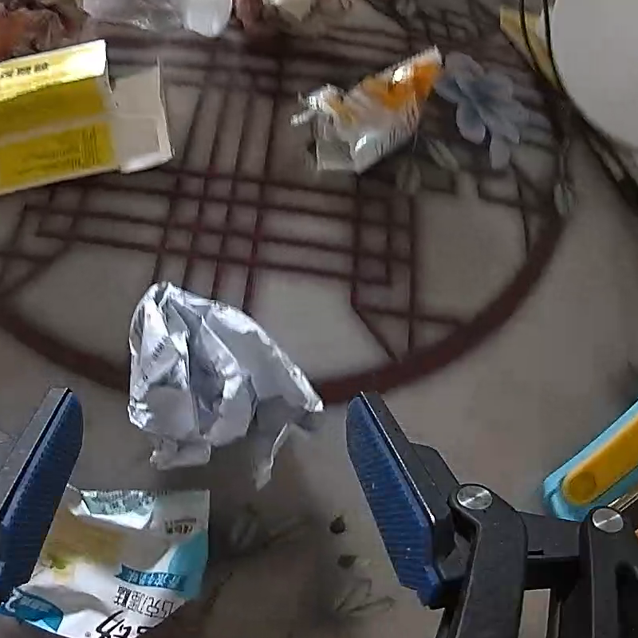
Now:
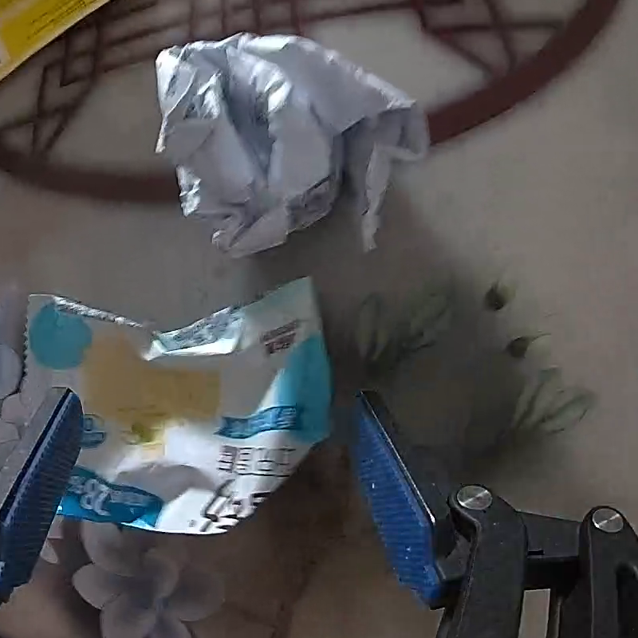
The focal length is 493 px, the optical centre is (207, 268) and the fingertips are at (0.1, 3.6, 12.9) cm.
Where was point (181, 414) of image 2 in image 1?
[90, 555]
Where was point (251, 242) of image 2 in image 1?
[177, 463]
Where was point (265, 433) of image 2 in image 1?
[156, 588]
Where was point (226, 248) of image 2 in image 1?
[158, 465]
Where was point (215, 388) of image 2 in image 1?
[121, 545]
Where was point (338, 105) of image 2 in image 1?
[270, 386]
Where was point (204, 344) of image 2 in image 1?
[118, 512]
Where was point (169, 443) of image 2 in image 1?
[77, 574]
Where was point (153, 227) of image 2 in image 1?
[91, 403]
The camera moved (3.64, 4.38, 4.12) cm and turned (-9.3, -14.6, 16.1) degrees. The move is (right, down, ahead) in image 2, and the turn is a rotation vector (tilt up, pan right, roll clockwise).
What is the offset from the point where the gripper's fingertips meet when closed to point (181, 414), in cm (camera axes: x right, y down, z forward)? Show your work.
In image 1: (90, 555)
Lens distortion: significant, but it mostly cancels in the depth
Without the rotation = (90, 555) rotated by (9.3, 14.6, -16.1) degrees = (286, 457)
Parallax in x = 286 − 181 = 105 px
Pixels from centre = 286 − 207 = 79 px
Depth = (focal length × move right − pixels from centre × move ahead) / parallax = (493 × 3.64 − 79 × 4.12) / 105 = (1794.52 − 325.48) / 105 = 1469.04 / 105 = 14.0 cm
Right of the camera = (x − centre x) × depth / focal length = (181 − 207) × 14.0 / 493 = -0.7 cm
Down from the camera = (y − centre y) × depth / focal length = (414 − 268) × 14.0 / 493 = 4.1 cm
Offset = (right, down, depth) − fingertips = (-0.7, 4.1, 14.0) − (0.1, 3.6, 12.9) = (-0.8, 0.5, 1.1) cm
Between the fingers? maybe
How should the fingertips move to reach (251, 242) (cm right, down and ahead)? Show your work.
In image 1: (177, 463)
Lens distortion: too large to triangulate
Depth by eye ≈ 13.2 cm
Right of the camera = (x − centre x) × depth / focal length = (251 − 207) × 13.2 / 493 = 1.2 cm
Down from the camera = (y − centre y) × depth / focal length = (242 − 268) × 13.2 / 493 = -0.7 cm
Offset = (right, down, depth) − fingertips = (1.2, -0.7, 13.2) − (0.1, 3.6, 12.9) = (1.1, -4.3, 0.3) cm
Between the fingers? no
